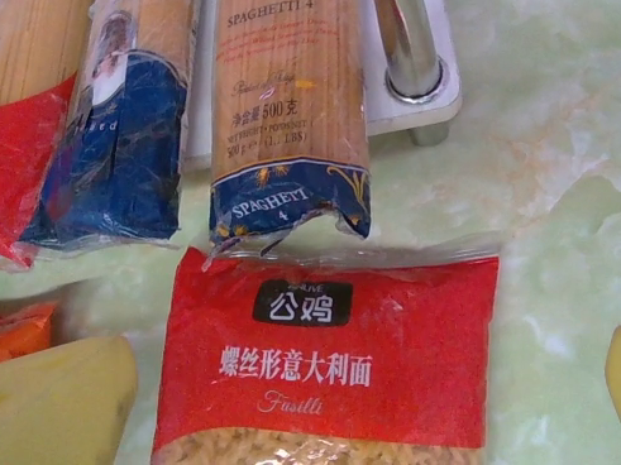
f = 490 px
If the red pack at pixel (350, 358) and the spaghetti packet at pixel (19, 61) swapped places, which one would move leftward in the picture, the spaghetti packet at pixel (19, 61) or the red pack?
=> the red pack
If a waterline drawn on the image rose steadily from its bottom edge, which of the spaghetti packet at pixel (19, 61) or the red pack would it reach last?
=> the spaghetti packet
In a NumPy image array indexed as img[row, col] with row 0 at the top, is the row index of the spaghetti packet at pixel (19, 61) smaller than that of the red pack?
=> yes
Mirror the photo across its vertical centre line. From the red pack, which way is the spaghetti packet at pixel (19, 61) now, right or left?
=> right
